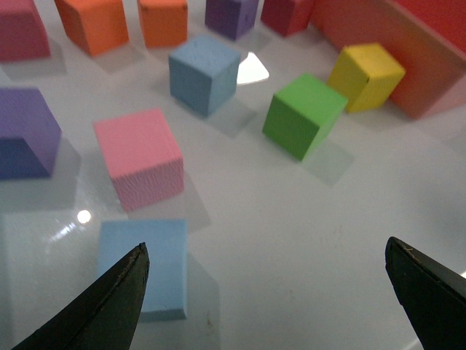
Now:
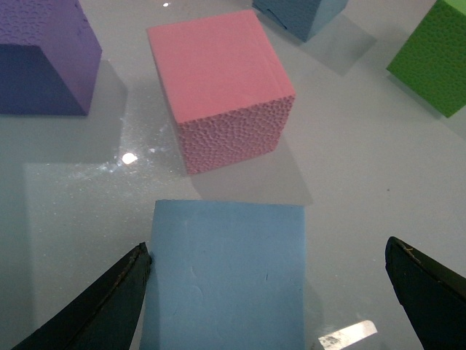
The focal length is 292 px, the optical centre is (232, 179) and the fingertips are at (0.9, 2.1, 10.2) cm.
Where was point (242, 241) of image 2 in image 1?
[150, 239]
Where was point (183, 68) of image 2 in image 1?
[115, 146]
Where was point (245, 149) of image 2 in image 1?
[161, 192]
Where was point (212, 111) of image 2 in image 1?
[132, 170]
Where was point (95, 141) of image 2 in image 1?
[57, 195]
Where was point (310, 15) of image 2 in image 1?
[206, 102]
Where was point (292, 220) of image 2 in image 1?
[179, 226]
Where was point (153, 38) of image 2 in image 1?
[96, 127]
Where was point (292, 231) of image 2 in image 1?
[176, 232]
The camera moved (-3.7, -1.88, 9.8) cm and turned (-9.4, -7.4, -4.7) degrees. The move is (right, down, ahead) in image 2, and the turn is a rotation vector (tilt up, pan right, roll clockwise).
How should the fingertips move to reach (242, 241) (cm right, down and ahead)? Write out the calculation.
Same point in image 1: (150, 239)
Lens distortion: small
With the camera's turn undone = (150, 239) rotated by (9.4, 7.4, 4.7) degrees = (188, 184)
Parallax in y = 184 - 241 = -57 px
Pixels from centre = 184 - 179 = 5 px
Depth = (focal length × move down - pixels from centre × move ahead) / parallax = (292 × (-1.88) - 5 × 9.8) / (-57) = (-548.96 - 49) / (-57) = -597.96 / (-57) = 10.5 cm
Right of the camera = (x - centre x) × depth / focal length = (242 - 232) × 10.5 / 292 = 0.4 cm
Down from the camera = (y - centre y) × depth / focal length = (241 - 179) × 10.5 / 292 = 2.2 cm
From the fingertips = (right, down, depth) - fingertips = (0.4, 2.2, 10.5) - (0.9, 2.1, 10.2) = (-0.5, 0.1, 0.3) cm
Between the fingers? yes
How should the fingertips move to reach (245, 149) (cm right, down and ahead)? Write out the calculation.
Same point in image 1: (161, 192)
Lens distortion: small
With the camera's turn undone = (161, 192) rotated by (9.4, 7.4, 4.7) degrees = (201, 140)
Parallax in x = 201 - 245 = -44 px
Pixels from centre = 201 - 232 = -31 px
Depth = (focal length × move right - pixels from centre × move ahead) / parallax = (292 × (-3.7) - (-31) × 9.8) / (-44) = (-1080.4 - (-303.8)) / (-44) = -776.6 / (-44) = 17.7 cm
Right of the camera = (x - centre x) × depth / focal length = (245 - 232) × 17.7 / 292 = 0.8 cm
Down from the camera = (y - centre y) × depth / focal length = (149 - 179) × 17.7 / 292 = -1.8 cm
From the fingertips = (right, down, depth) - fingertips = (0.8, -1.8, 17.7) - (0.9, 2.1, 10.2) = (-0.1, -3.9, 7.5) cm
Between the fingers? no
